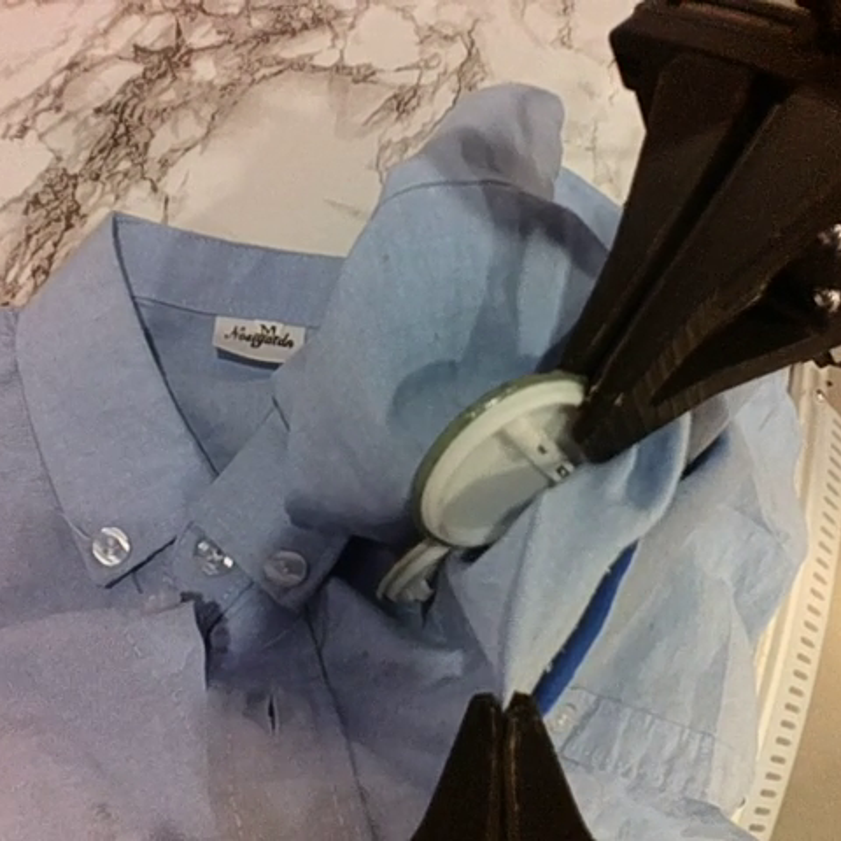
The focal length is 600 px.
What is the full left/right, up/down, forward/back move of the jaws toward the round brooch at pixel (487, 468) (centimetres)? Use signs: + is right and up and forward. -0.3, 3.4, 2.8
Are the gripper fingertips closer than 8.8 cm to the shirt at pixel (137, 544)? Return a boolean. False
